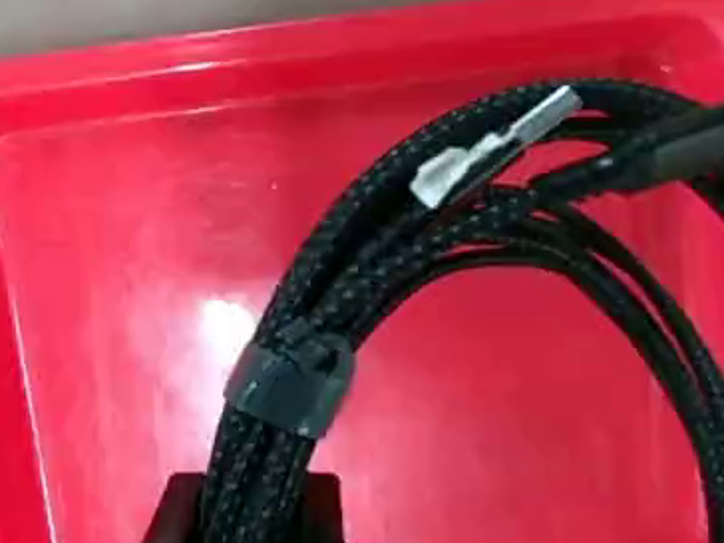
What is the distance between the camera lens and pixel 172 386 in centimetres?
31.8

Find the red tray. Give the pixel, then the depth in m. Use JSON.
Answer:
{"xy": [116, 271], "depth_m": 0.312}

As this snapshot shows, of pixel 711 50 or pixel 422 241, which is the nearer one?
pixel 422 241

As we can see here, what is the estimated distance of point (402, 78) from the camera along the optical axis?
12.22 inches

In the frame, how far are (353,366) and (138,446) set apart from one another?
0.728 ft

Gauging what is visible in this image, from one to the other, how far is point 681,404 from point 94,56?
22.4 centimetres

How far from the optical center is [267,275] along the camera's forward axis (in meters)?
0.32

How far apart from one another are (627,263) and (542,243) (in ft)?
0.08

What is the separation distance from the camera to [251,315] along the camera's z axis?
12.50 inches

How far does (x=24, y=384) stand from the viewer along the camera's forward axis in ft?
1.03

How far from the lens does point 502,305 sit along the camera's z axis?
1.071 feet

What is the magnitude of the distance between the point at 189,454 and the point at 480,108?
236 mm

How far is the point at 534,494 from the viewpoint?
0.34 m

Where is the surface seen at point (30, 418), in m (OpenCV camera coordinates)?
(-0.140, 0.062, 0.316)

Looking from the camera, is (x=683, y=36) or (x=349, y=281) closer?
(x=349, y=281)

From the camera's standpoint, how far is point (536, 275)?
12.86 inches

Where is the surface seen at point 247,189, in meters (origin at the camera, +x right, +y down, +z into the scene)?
(-0.047, -0.033, 0.313)

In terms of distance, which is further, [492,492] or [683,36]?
[492,492]
